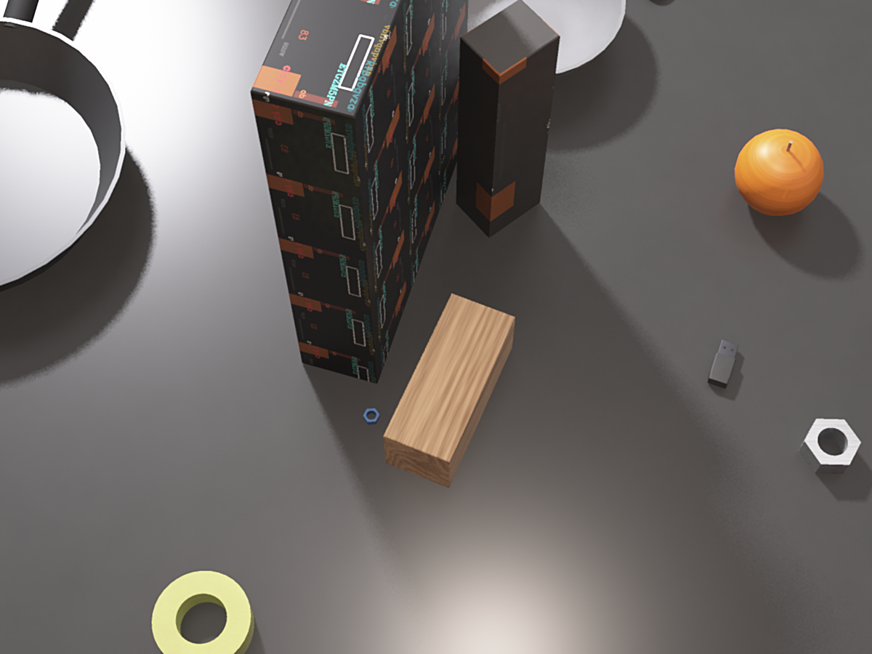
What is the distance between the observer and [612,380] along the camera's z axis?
0.974 m

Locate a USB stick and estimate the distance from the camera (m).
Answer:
(723,364), 0.970 m

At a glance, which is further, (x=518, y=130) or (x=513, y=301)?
(x=513, y=301)

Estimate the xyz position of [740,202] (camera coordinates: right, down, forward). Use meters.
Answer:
(0.223, -0.091, 1.040)

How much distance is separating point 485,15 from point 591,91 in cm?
10.6

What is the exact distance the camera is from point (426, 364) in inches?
36.54

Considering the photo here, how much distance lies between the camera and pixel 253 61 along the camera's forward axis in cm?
109.9

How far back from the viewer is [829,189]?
104.6 cm

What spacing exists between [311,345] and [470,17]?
320mm

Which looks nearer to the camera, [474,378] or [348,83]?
[348,83]

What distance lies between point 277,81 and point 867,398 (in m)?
0.486

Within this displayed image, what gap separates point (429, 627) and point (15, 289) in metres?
0.381

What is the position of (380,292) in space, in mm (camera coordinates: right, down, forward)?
(-35, -22, 891)

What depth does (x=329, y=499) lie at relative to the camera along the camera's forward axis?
93.5 cm

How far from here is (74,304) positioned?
1.001 meters

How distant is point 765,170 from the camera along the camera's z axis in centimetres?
99.2

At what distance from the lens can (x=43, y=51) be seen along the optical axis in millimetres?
1065

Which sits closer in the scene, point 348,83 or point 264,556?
point 348,83
